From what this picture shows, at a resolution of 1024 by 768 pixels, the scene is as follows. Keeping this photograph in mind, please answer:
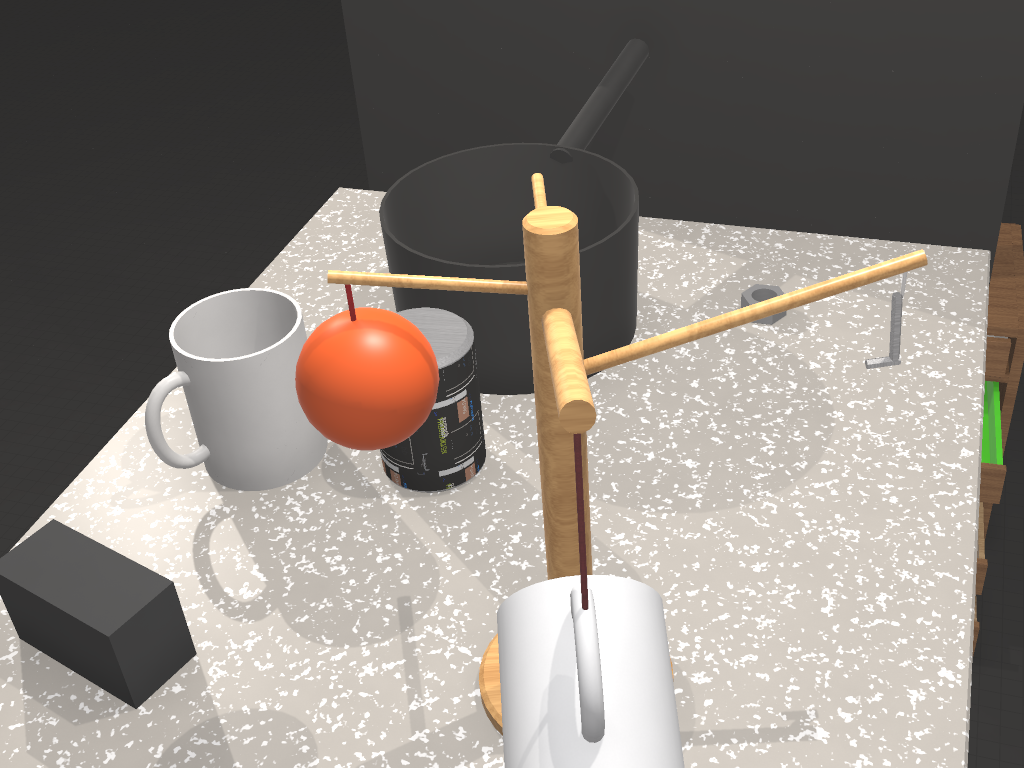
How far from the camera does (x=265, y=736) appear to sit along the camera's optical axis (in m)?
0.700

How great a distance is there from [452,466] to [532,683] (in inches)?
11.99

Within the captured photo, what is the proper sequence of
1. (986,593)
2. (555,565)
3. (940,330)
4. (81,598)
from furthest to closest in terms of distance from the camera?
(986,593) → (940,330) → (81,598) → (555,565)

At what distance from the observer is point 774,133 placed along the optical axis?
115.5 centimetres

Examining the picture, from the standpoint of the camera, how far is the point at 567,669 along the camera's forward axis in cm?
54.8

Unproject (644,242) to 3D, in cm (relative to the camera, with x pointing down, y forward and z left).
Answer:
(-12.7, 111.3, -11.9)

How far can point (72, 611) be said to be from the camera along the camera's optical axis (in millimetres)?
703

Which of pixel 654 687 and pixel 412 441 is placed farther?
pixel 412 441

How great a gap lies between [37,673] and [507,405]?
373mm

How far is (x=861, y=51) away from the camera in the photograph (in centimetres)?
108.5

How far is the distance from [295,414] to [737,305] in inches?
15.13

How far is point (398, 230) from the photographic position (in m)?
1.000

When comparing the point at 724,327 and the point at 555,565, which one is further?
the point at 555,565

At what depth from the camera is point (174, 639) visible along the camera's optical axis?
732 millimetres

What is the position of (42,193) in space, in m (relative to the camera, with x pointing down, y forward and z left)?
(-0.512, 3.325, 1.261)

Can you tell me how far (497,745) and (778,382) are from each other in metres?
0.382

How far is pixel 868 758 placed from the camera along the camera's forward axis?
0.661m
